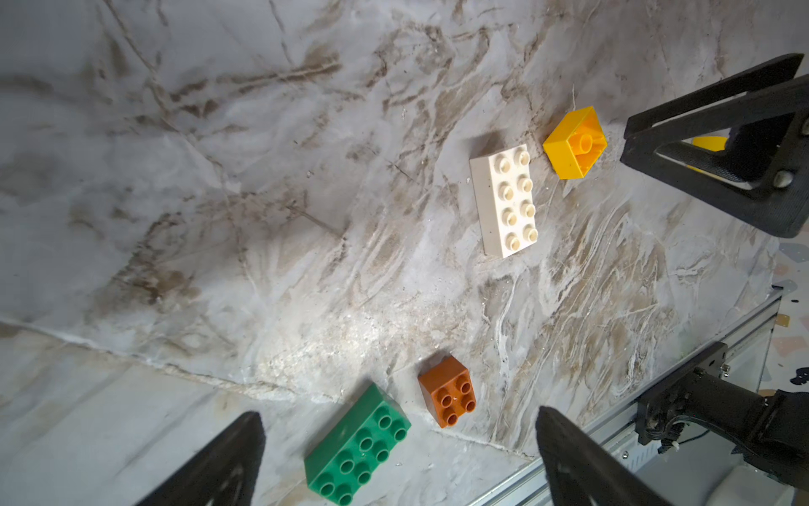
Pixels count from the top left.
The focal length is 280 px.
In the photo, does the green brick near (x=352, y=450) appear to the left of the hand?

yes

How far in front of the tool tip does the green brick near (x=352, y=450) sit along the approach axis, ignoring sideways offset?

The remaining forward travel before the fingers are even with the green brick near (x=352, y=450) is 4.8 cm.

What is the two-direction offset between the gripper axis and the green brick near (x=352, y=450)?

Aligning the claw with the green brick near (x=352, y=450) in the gripper frame takes 3.0 cm to the left and 9.2 cm down.

